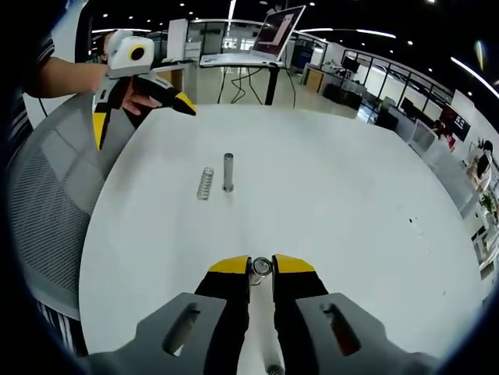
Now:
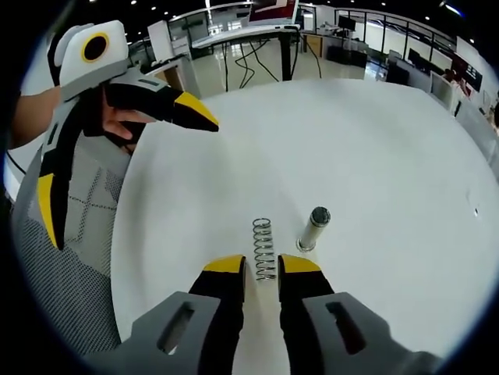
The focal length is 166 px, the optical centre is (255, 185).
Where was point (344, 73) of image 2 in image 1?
[335, 111]
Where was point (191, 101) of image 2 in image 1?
[189, 101]
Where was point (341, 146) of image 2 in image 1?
[274, 148]
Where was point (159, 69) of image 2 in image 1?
[167, 68]
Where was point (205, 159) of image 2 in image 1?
[187, 139]
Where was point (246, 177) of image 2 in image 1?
[207, 152]
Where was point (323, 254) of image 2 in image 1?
[236, 193]
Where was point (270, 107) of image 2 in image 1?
[238, 119]
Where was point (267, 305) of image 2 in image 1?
[196, 211]
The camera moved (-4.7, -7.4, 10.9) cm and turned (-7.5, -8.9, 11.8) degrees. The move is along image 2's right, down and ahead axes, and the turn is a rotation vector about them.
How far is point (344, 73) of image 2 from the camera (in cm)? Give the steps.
Match in image 1: (335, 111)
Lens distortion: too large to triangulate
Depth by eye ≈ 264.9 cm
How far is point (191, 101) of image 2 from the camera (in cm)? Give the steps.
Match in image 1: (189, 101)
Lens distortion: too large to triangulate
Depth by eye ≈ 12.6 cm
